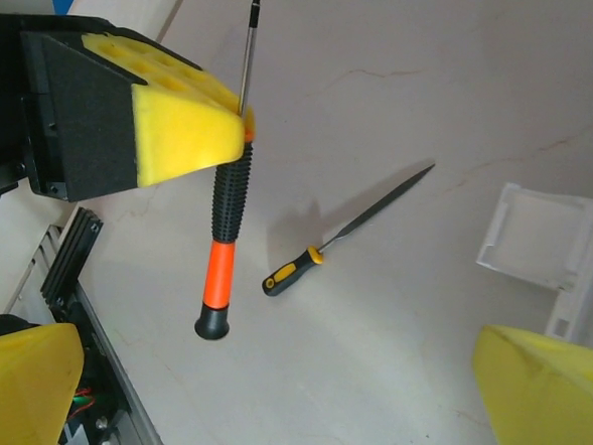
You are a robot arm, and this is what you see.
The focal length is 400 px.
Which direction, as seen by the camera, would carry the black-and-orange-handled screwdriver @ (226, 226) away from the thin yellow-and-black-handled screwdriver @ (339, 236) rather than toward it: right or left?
left
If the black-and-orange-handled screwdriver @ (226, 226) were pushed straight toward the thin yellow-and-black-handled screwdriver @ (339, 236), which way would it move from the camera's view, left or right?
right
